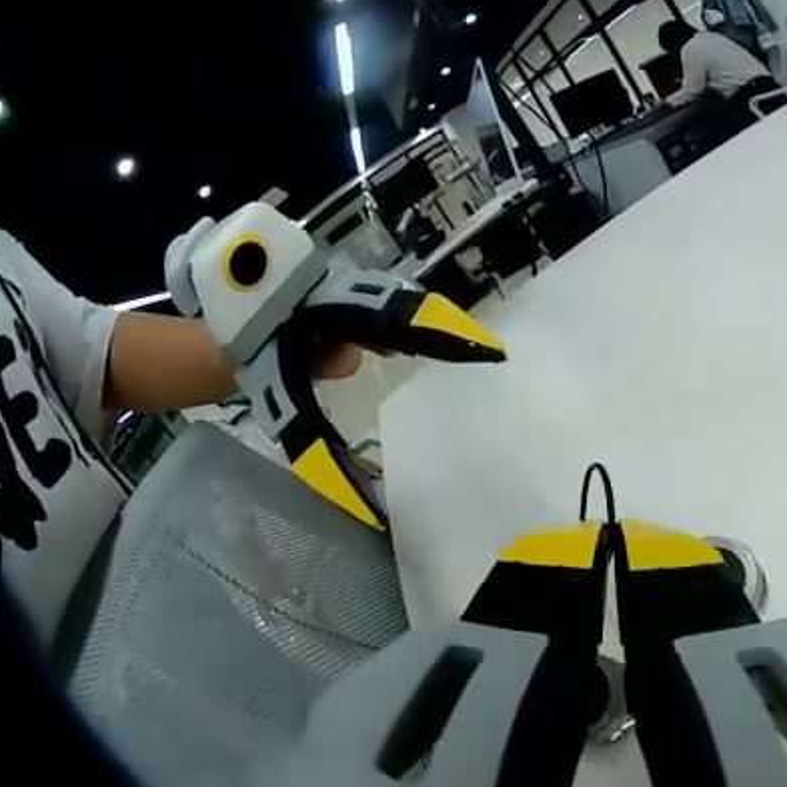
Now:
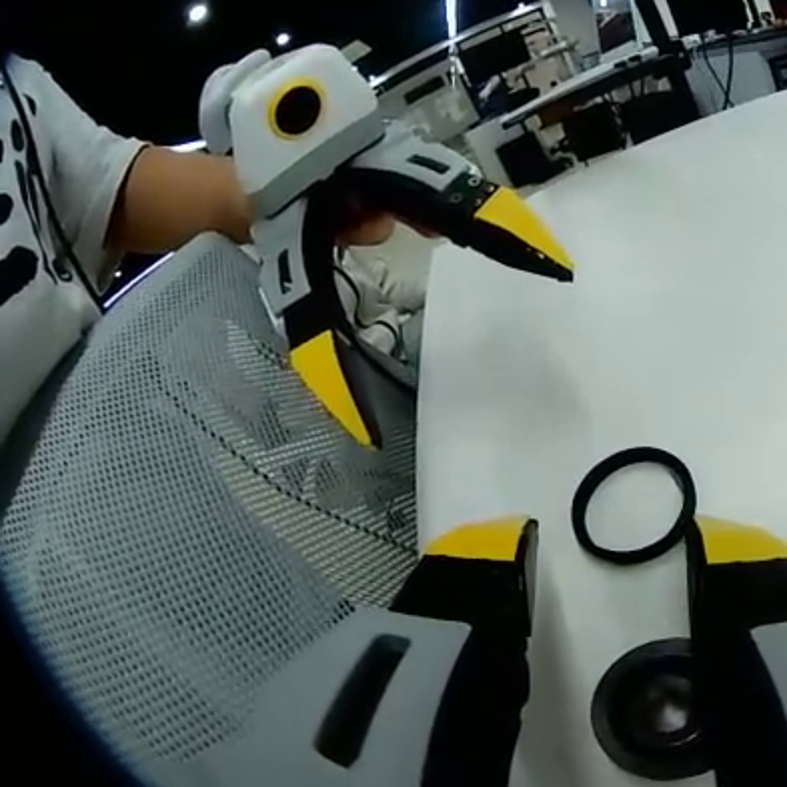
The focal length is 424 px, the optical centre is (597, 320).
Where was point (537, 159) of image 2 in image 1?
[462, 282]
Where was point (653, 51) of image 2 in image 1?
[533, 183]
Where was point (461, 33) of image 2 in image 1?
[370, 167]
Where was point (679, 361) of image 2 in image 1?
[564, 471]
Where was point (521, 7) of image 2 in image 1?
[422, 131]
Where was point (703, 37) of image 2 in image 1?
[594, 133]
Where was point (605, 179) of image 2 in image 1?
[509, 316]
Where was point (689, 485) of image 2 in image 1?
hidden
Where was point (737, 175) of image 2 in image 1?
[610, 295]
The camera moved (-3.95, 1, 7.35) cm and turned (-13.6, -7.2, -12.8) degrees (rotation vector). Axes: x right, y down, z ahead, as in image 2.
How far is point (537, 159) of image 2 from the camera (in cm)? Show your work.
Match in image 1: (462, 282)
Lens distortion: too large to triangulate
Depth: about 352.7 cm
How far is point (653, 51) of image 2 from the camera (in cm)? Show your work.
Match in image 1: (533, 183)
Lens distortion: too large to triangulate
Depth: about 53.2 cm
